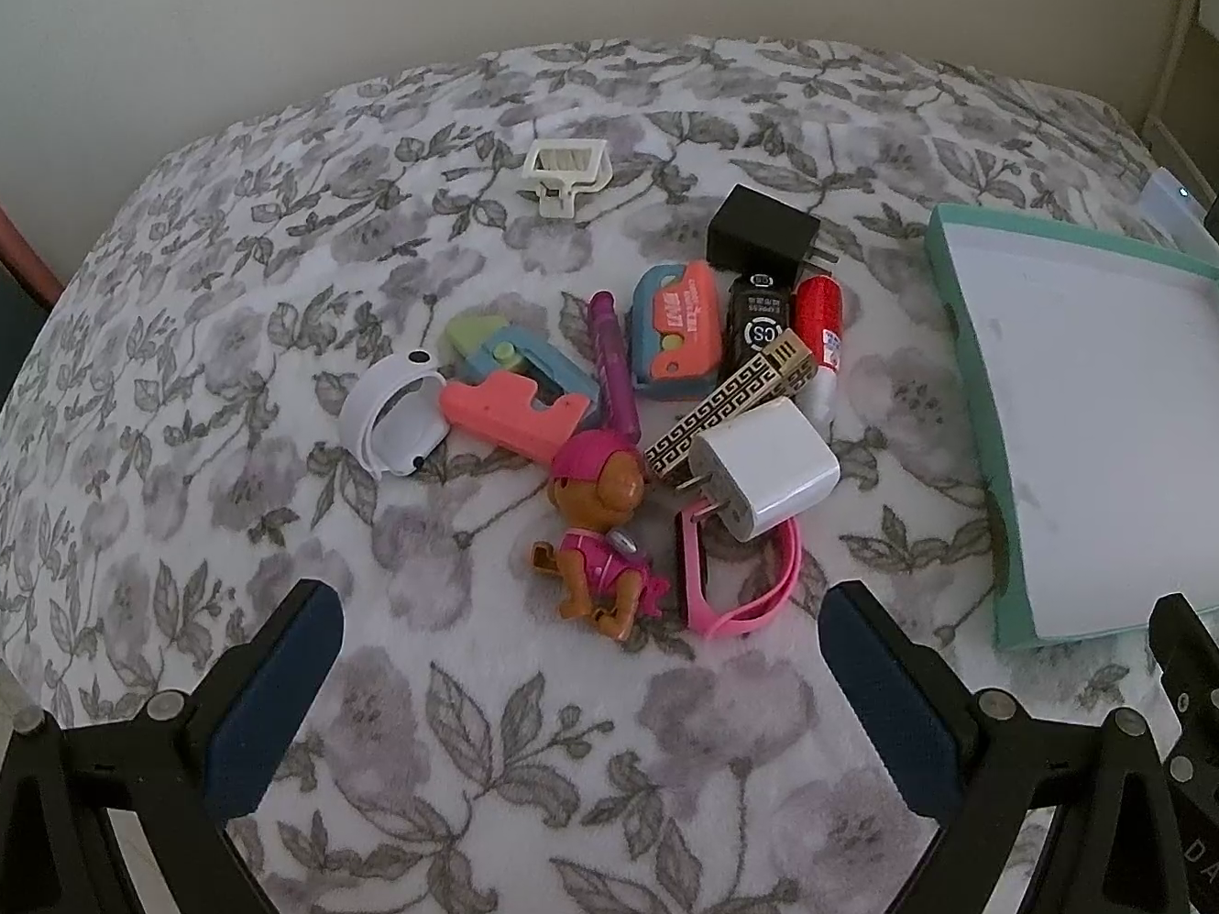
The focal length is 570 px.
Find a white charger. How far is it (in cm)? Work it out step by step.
Pixel: (761, 466)
Endpoints: (735, 416), (791, 517)
Span in the image = sqrt((791 - 735)**2 + (517 - 416)**2) = 115 px
Actual span ~ 4.2 cm
Distance = focal length * actual span / span in the image = 570 * 4.2 / 115 = 20.8 cm
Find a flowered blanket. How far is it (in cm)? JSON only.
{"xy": [506, 797], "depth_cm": 18.6}
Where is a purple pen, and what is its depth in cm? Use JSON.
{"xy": [613, 370], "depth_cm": 25.3}
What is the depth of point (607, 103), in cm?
39.1
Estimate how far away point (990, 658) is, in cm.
17.1
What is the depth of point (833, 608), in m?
0.101
